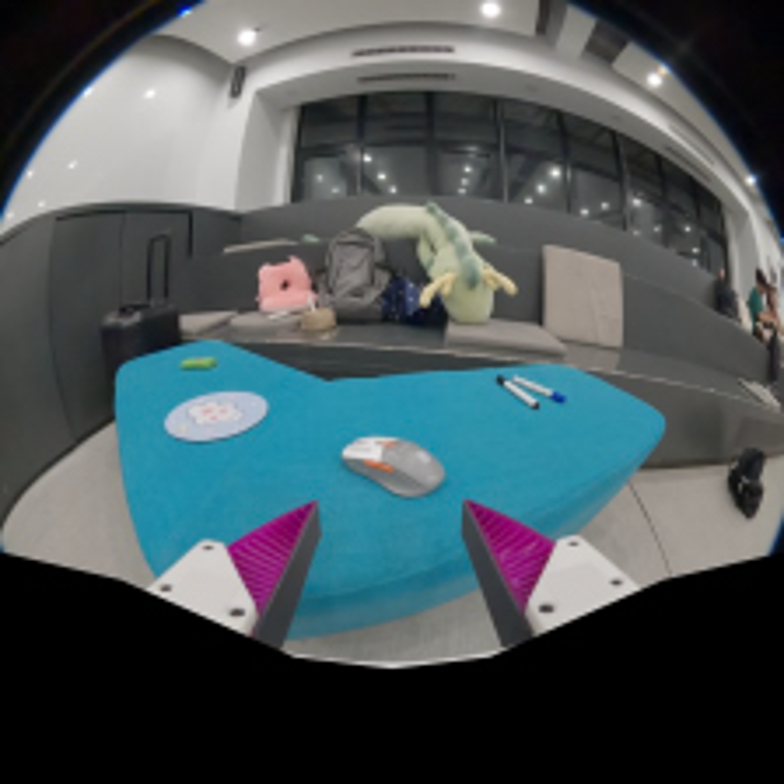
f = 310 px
distance camera to the grey mouse = 33.4cm
grip width for the grey mouse = 6.2cm
